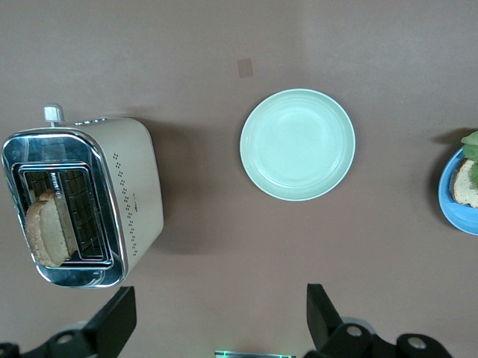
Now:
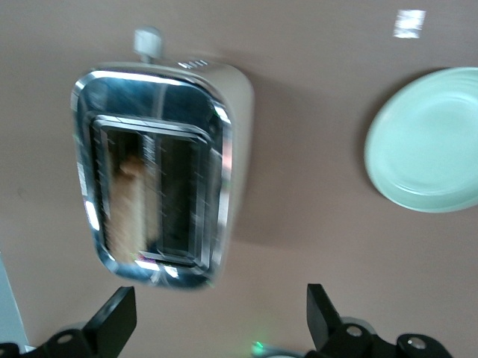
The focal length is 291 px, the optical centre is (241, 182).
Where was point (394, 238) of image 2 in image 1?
[293, 228]
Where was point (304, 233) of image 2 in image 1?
[222, 237]
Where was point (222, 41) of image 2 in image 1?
[122, 102]
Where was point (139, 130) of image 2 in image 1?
[45, 169]
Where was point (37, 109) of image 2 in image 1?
[1, 173]
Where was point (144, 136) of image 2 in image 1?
[50, 173]
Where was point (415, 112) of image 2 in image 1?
[268, 127]
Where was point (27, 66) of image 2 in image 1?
out of view
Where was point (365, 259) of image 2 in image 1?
[278, 252]
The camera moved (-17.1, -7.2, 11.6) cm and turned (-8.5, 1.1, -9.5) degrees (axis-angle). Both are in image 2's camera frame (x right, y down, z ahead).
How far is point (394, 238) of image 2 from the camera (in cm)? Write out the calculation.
In image 1: (293, 228)
Lens distortion: small
Corrected for the turn = (293, 228) rotated by (8.5, -1.1, 9.5) degrees = (282, 192)
Parallax in x = 282 - 394 = -112 px
Pixels from centre = 282 - 241 = 41 px
Depth = (focal length * move right - pixels from centre * move ahead) / parallax = (291 * (-17.1) - 41 * 11.6) / (-112) = (-4976.1 - 475.6) / (-112) = -5451.7 / (-112) = 48.7 cm
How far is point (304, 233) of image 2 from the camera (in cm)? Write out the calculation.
In image 1: (222, 237)
Lens distortion: small
Corrected for the turn = (222, 237) rotated by (8.5, -1.1, 9.5) degrees = (212, 189)
Parallax in x = 212 - 304 = -92 px
Pixels from centre = 212 - 241 = -29 px
Depth = (focal length * move right - pixels from centre * move ahead) / parallax = (291 * (-17.1) - (-29) * 11.6) / (-92) = (-4976.1 - (-336.4)) / (-92) = -4639.7 / (-92) = 50.4 cm
